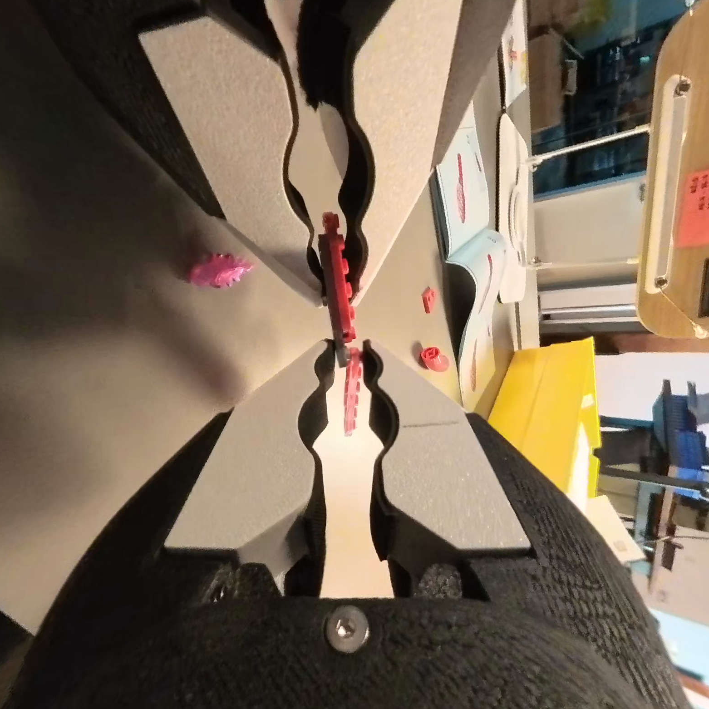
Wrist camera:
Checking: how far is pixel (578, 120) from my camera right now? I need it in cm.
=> 414.8 cm
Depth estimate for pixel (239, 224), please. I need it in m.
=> 0.105 m
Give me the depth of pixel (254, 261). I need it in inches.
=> 6.4 in
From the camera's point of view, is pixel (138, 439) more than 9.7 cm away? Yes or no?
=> Yes
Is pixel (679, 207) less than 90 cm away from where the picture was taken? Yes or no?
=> Yes
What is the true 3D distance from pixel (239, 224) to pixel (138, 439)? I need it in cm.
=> 8.0 cm
